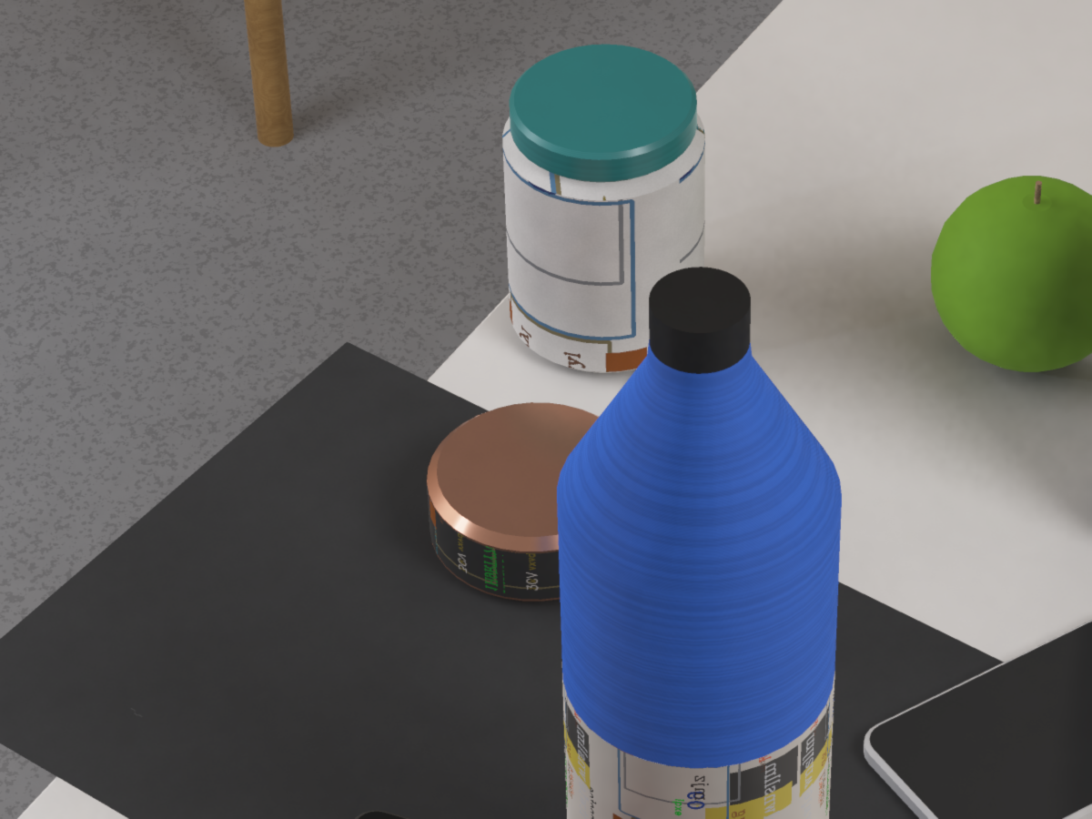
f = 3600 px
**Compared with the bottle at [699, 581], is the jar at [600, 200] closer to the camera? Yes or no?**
no

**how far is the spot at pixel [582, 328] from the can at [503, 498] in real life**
0.4 ft

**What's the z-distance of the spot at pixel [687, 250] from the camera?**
4.8 ft

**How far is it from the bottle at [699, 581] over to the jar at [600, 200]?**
1.2 ft

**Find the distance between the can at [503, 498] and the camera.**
4.6 ft

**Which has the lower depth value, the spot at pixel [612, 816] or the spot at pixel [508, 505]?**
the spot at pixel [612, 816]

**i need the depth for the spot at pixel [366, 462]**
4.8 ft

